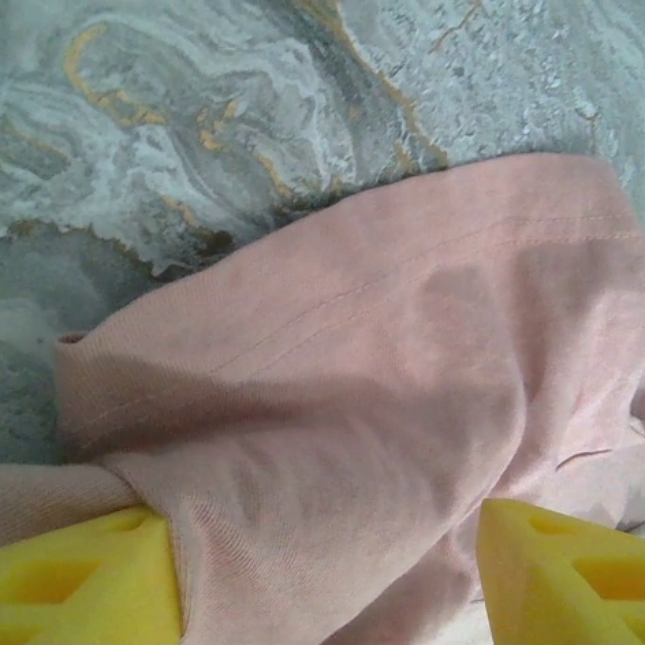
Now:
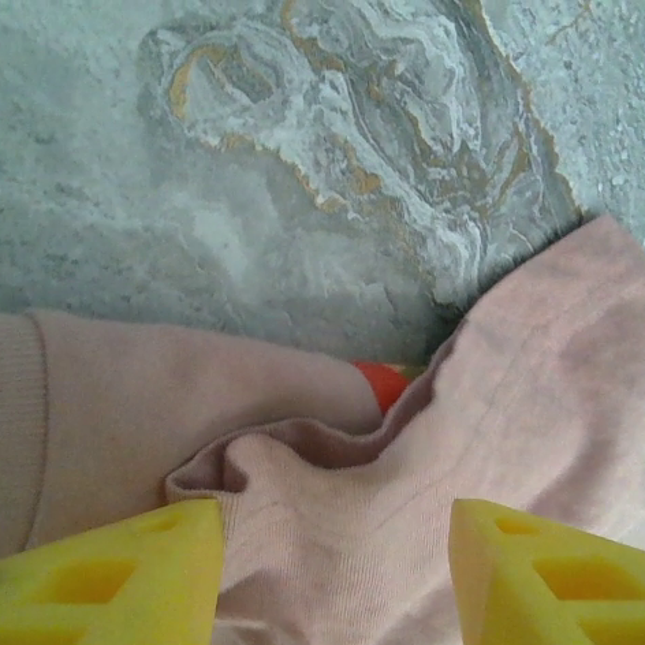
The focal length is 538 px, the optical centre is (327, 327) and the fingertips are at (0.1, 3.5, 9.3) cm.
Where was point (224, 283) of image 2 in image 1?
[47, 380]
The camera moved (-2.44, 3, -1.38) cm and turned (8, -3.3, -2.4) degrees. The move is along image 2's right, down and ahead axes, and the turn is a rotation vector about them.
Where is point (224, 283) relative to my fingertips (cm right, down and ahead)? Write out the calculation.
Same point in image 1: (47, 380)
Lens distortion: small
Without the rotation = (47, 380) rotated by (-8, 3.3, 2.4) degrees = (76, 444)
Shift in y = 444 - 283 = 161 px
Pixels from centre = 444 - 327 = 117 px
Depth = (focal length * move down - pixels from centre * move ahead) / shift = (538 * 3 - 117 * (-1.38)) / 161 = (1614 - (-161.46)) / 161 = 1775.46 / 161 = 11.0 cm
Right of the camera = (x - centre x) * depth / focal length = (224 - 327) * 11.0 / 538 = -2.1 cm
Down from the camera = (y - centre y) * depth / focal length = (283 - 327) * 11.0 / 538 = -0.9 cm
From the fingertips = (right, down, depth) - fingertips = (-2.1, -0.9, 11.0) - (0.1, 3.5, 9.3) = (-2.2, -4.4, 1.7) cm
Between the fingers? no
